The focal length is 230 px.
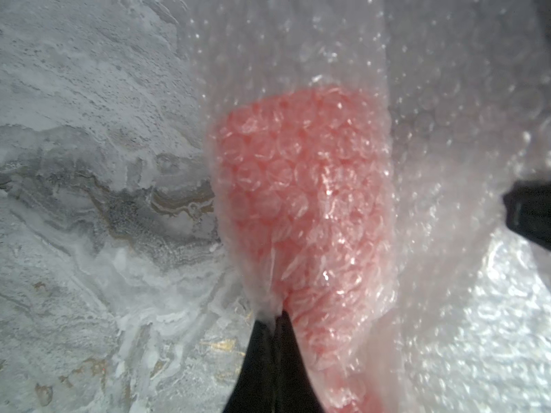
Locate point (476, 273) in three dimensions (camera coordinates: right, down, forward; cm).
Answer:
(14.3, 4.5, 16.6)

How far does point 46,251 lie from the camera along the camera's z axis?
18.0cm

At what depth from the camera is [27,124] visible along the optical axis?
0.593ft

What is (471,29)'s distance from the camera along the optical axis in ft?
0.542

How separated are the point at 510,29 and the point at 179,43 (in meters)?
0.248

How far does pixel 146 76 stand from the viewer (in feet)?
0.578

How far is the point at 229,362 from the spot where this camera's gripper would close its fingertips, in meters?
0.102

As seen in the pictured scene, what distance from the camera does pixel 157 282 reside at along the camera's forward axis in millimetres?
176

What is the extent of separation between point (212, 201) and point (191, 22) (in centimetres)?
13.2

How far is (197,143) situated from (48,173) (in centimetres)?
12.0

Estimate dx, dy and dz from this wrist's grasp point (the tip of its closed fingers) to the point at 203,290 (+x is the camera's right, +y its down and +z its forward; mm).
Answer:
(-54, 11, 77)

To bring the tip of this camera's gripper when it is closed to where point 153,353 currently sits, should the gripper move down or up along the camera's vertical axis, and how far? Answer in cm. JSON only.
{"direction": "down", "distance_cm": 5.5}

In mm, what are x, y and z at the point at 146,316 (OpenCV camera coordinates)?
(-96, 76, 176)

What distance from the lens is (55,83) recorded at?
18.0cm

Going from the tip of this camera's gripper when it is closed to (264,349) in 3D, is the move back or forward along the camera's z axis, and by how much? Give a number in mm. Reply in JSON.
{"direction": "back", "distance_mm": 23}

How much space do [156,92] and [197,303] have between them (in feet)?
0.504

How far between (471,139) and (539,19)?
9.8cm

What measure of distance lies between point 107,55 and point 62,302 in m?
0.182

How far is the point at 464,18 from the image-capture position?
165mm

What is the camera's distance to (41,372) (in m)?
0.180

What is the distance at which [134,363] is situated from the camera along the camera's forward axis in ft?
0.579

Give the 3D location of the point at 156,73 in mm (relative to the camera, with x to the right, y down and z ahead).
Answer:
(-92, -97, 176)
